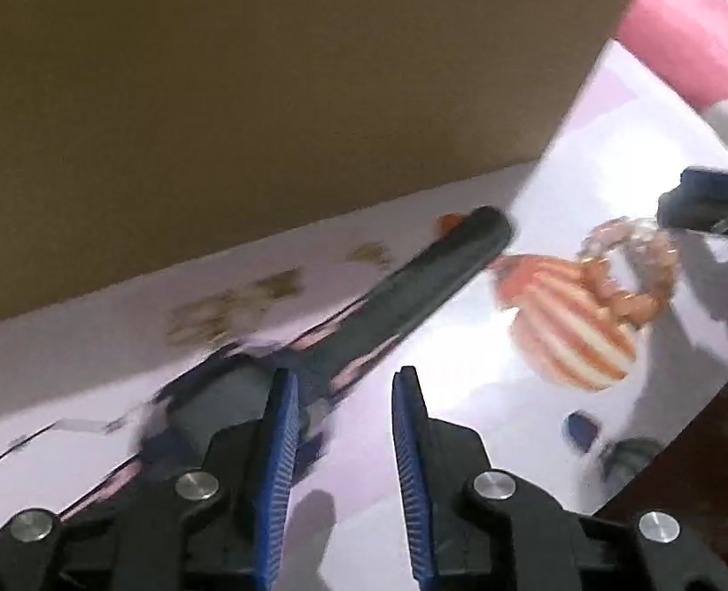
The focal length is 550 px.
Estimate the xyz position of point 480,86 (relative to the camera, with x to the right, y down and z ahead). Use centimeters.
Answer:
(3.9, -6.9, 16.9)

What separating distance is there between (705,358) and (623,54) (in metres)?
0.201

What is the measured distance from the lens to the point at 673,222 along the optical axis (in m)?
0.211

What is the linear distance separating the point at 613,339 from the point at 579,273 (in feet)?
0.099

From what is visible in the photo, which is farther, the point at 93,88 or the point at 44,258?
the point at 44,258

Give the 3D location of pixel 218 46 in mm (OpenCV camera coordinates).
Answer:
(-32, -55, 108)

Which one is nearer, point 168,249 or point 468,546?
point 468,546

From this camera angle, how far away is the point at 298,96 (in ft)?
0.445

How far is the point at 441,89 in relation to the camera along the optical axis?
0.162 meters

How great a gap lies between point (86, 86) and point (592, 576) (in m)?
0.131

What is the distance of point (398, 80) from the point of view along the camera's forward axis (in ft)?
0.487

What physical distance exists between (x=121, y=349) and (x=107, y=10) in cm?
10.0

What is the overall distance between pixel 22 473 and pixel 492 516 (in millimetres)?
125

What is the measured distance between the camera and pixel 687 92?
0.968ft

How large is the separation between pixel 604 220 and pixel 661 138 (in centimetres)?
8.1

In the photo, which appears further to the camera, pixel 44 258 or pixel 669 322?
pixel 669 322

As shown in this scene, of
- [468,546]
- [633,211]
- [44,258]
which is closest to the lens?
[468,546]

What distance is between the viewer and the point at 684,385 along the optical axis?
0.188 m

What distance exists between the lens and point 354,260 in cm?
18.7

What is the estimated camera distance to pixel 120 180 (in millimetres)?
129

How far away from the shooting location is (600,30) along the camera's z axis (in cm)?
17.2

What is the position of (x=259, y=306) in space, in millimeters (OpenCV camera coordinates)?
(-33, 4, 171)

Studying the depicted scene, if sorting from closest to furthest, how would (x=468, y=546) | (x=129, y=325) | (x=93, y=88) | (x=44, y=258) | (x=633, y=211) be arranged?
(x=468, y=546) < (x=93, y=88) < (x=44, y=258) < (x=129, y=325) < (x=633, y=211)
